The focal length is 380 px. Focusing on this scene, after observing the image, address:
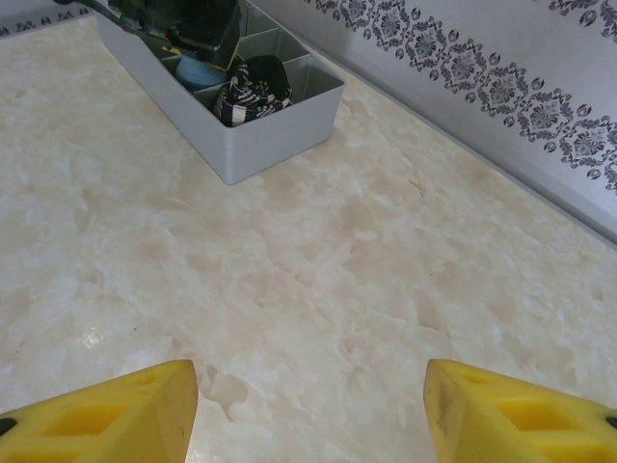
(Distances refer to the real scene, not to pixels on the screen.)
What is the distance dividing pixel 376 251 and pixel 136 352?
0.24 metres

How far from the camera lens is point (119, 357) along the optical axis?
292 mm

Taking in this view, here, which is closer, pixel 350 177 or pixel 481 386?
pixel 481 386

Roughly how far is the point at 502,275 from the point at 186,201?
343mm

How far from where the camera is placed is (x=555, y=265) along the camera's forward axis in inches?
16.77

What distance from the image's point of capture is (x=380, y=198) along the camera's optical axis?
43.6 cm

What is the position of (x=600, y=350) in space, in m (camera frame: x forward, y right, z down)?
(0.372, 0.289, 0.114)

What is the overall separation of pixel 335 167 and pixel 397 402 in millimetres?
264

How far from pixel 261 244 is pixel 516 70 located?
37.8cm

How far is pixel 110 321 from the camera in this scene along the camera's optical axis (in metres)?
0.31

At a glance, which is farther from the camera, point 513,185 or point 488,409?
point 513,185

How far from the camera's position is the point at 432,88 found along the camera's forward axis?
54.2cm

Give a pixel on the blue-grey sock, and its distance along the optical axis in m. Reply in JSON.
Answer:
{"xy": [201, 72], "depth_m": 0.363}

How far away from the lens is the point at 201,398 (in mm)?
286

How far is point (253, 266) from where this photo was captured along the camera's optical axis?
0.36 meters

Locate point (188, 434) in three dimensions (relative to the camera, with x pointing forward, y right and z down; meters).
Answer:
(0.086, -0.028, 0.046)

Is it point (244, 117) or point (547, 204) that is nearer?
point (244, 117)

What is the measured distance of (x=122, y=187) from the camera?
1.255 ft

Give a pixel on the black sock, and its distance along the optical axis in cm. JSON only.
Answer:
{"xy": [253, 89], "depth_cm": 35.1}
